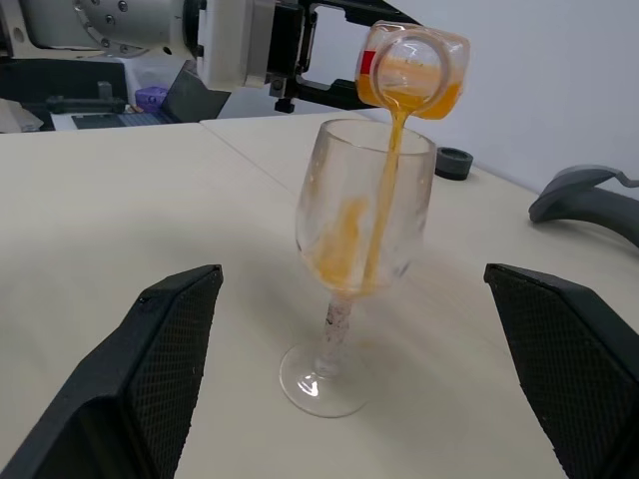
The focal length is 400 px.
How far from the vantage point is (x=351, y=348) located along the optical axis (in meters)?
0.301

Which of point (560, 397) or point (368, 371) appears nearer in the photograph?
point (560, 397)

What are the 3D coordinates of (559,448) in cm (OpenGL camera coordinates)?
(4.6, -3.9, -7.2)

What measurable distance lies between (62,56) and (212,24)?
11.9 centimetres

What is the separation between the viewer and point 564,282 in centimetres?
7.9

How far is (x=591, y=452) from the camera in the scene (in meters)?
0.064

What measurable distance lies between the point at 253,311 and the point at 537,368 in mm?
262

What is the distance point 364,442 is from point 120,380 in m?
0.218

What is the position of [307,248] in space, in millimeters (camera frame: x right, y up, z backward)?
(-4, -5, -212)

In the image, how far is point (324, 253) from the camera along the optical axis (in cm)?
20.4

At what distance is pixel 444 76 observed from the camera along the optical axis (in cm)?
18.2

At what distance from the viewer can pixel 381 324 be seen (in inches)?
12.85

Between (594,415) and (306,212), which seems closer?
(594,415)

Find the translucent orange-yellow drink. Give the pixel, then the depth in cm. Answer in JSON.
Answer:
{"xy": [383, 200], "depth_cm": 18.3}

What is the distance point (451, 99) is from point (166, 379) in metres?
0.180

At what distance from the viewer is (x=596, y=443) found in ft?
0.208

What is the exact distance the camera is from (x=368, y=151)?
0.173 m
